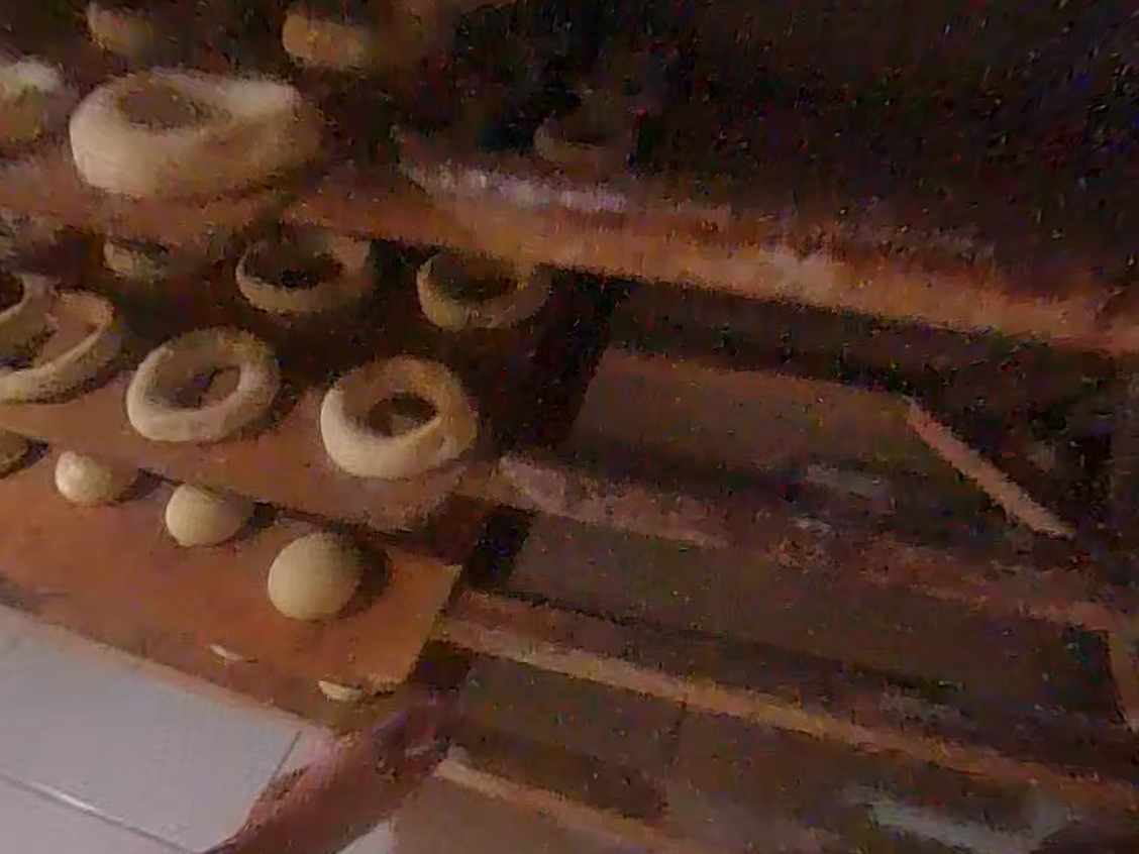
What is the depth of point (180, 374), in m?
0.356
